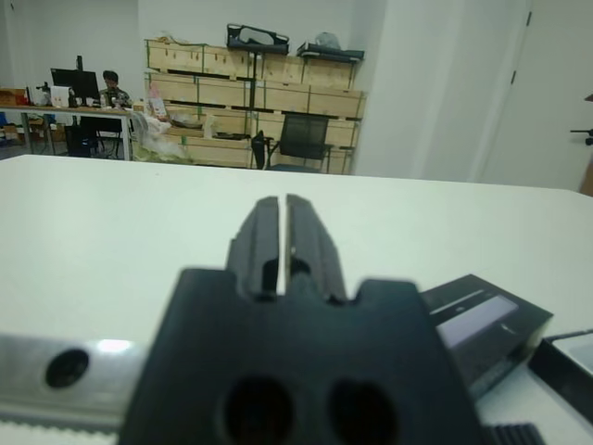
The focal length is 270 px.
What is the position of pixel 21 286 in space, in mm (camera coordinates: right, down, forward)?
(-177, 43, 184)

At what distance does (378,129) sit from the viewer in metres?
2.542

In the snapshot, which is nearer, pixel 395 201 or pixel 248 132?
pixel 395 201

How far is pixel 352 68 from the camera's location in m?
2.691

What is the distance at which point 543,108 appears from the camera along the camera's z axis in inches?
80.89

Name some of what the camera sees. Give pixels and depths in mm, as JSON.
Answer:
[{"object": "desk", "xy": [82, 110], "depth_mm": 2543}]

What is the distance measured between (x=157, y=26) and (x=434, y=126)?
2.843 metres

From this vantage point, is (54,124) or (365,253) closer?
(365,253)

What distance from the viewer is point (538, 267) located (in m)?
0.282

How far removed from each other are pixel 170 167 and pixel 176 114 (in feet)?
7.902

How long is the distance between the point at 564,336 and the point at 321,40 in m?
3.288

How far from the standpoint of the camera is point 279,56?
263.5 cm

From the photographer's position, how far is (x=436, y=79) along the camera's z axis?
2369mm

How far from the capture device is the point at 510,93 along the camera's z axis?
7.631 ft

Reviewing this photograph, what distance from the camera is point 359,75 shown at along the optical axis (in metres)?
2.635

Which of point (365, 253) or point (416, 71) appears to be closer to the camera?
point (365, 253)

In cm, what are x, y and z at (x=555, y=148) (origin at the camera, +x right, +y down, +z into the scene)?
(204.4, -55.7, 197.7)

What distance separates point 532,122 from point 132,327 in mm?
3014
